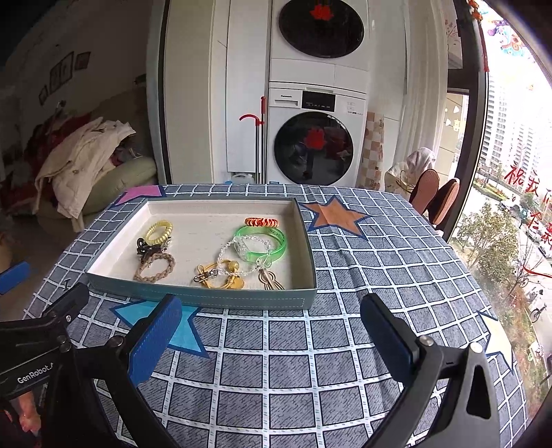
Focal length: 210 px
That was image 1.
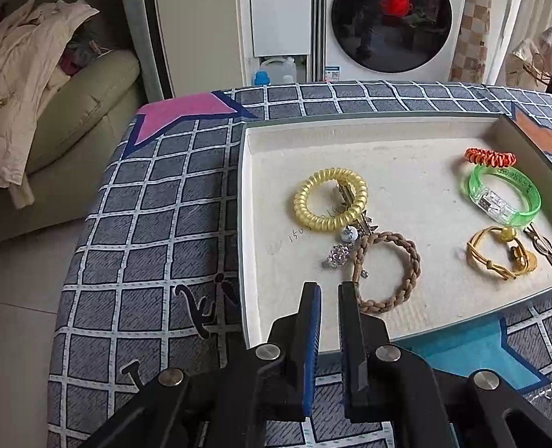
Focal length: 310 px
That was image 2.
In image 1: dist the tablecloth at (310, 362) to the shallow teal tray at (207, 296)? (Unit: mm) Approximately 122 millimetres.
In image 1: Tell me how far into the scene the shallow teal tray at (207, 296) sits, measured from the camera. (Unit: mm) Approximately 205 millimetres.
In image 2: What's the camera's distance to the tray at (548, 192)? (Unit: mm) Approximately 219 millimetres.
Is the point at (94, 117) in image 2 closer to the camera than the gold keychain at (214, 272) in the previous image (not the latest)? No.
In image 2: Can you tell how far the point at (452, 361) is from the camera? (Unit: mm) Approximately 158 millimetres.
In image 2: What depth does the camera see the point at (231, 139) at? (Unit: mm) Approximately 328 millimetres.
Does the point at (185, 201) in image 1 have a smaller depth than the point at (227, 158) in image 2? No.
